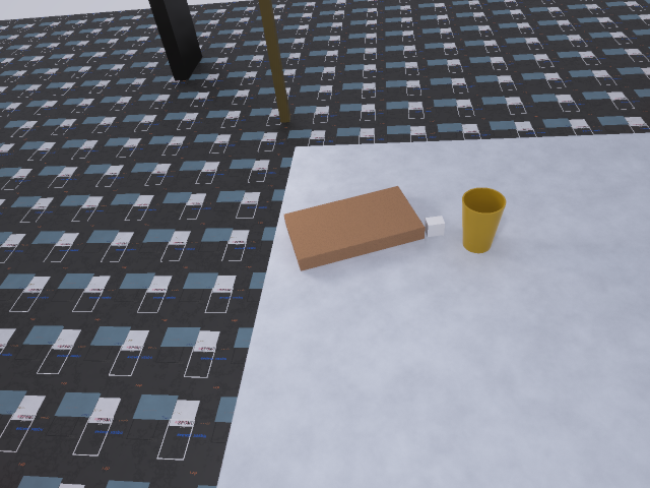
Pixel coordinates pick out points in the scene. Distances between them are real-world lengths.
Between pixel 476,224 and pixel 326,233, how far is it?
About 11.3 in

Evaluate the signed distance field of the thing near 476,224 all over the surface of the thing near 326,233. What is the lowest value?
About 2.8 in

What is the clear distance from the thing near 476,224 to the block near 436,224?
About 1.4 in

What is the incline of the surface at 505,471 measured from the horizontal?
About 0 degrees

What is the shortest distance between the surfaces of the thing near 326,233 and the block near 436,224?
About 0.3 in

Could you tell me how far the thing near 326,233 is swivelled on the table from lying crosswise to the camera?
About 15 degrees

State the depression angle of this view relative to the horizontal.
About 44 degrees

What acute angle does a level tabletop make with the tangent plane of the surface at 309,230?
About 0 degrees

